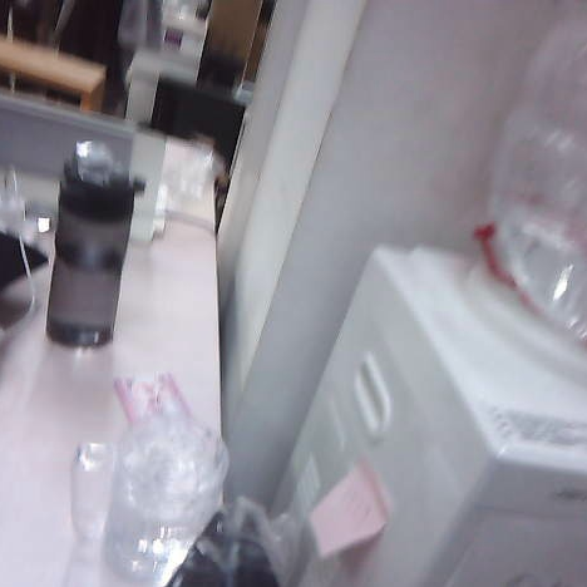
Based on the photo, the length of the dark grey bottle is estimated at 0.21 m.
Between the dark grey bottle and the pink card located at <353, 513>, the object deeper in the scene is the dark grey bottle.
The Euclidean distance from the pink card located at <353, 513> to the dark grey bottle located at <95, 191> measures 0.37 m.
